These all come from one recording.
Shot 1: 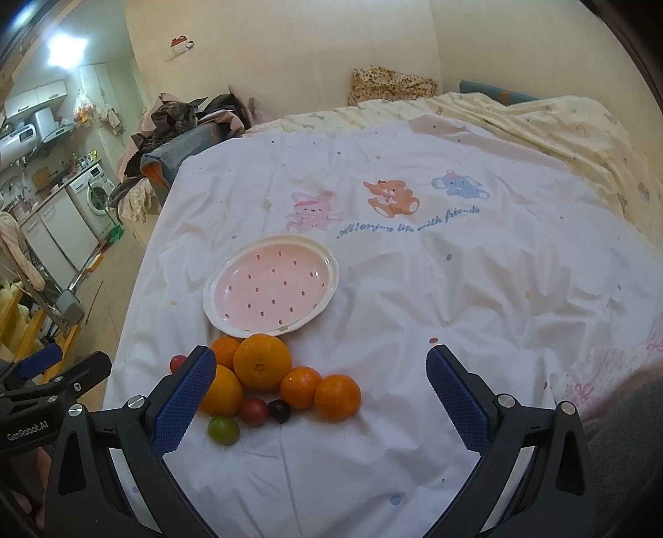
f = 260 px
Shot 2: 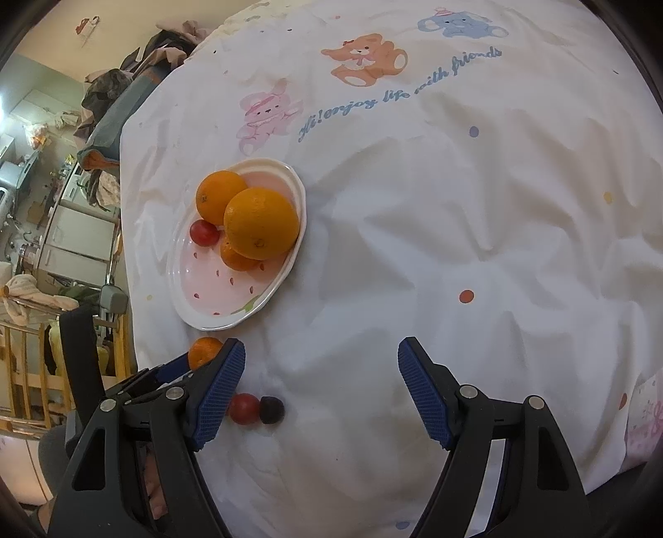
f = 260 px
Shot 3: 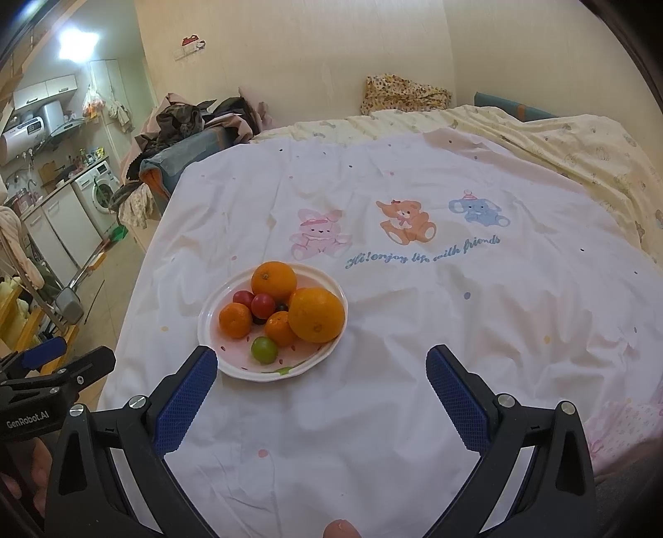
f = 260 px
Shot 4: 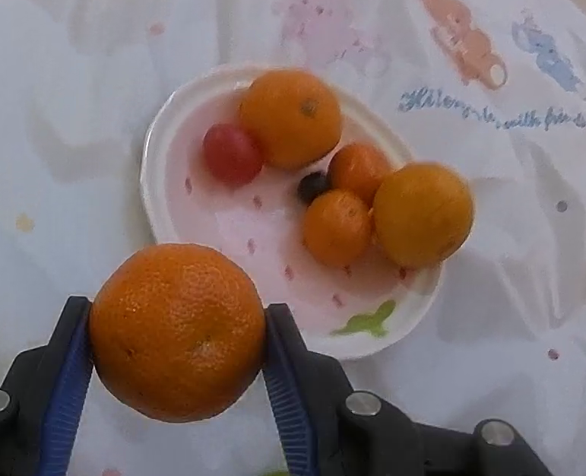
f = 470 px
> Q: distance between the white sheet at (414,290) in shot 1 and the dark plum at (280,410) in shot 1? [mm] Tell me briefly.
About 213mm apart.
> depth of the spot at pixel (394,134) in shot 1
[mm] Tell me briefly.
Estimated at 746mm.
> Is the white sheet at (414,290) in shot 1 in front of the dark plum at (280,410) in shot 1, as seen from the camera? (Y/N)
N
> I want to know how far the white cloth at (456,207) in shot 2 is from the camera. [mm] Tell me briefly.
Looks like 163mm.
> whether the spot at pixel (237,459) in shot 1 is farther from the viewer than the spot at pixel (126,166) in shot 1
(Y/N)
N
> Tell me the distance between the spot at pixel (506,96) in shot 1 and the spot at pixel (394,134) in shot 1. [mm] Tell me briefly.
Looks like 860mm.
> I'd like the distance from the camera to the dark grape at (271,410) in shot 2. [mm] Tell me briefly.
183mm, roughly.
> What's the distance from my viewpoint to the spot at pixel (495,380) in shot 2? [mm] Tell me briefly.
112mm from the camera.
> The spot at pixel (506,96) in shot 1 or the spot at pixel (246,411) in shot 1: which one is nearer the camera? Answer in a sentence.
The spot at pixel (246,411) in shot 1 is closest.
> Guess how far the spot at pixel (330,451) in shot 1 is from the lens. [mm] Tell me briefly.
Roughly 182mm.
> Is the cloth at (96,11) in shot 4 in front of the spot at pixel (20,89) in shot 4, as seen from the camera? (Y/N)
N
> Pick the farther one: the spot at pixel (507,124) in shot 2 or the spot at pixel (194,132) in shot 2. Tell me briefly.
The spot at pixel (194,132) in shot 2, by depth.
